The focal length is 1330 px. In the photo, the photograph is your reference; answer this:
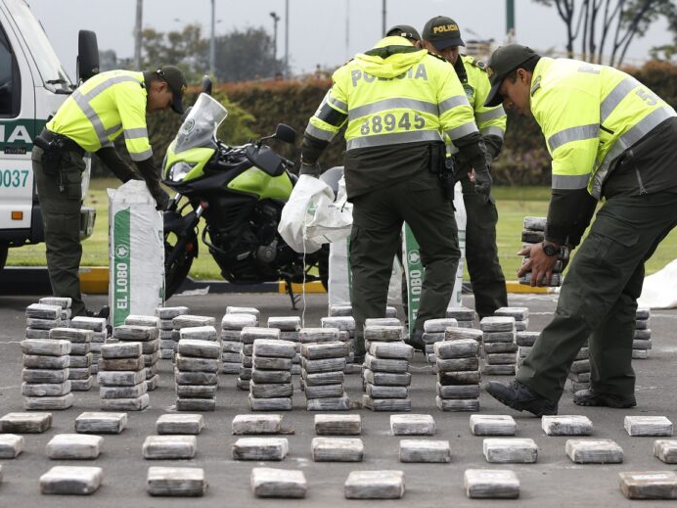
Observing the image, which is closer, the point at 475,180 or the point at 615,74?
the point at 615,74

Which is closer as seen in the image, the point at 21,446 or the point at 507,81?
the point at 21,446

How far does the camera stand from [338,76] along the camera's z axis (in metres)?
8.21

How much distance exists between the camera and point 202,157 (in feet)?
34.8

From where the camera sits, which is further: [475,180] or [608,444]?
[475,180]

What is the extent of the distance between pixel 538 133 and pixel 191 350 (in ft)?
99.9

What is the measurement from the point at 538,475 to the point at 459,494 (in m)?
0.50

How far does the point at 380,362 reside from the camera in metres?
7.00

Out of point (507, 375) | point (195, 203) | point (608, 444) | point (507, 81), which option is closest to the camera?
point (608, 444)

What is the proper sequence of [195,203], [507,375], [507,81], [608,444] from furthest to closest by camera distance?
[195,203], [507,375], [507,81], [608,444]

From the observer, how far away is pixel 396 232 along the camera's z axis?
8349mm

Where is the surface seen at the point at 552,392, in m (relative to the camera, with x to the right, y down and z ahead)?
(1.08, 0.70, 6.69)

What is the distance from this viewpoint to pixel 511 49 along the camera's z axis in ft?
22.4

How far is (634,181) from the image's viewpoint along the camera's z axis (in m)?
6.63

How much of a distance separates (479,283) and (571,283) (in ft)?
9.14

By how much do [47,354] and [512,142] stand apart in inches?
1208

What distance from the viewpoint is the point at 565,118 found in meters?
6.46

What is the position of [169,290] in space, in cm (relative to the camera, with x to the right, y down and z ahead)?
(-138, 30, 1086)

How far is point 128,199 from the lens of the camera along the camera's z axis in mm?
9584

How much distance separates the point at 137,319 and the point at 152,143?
30.3 meters

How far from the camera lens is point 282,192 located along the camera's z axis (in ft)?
35.6

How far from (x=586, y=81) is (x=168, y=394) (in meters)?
2.88

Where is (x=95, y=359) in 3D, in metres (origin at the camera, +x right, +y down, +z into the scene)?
(-1.51, 0.66, 8.29)
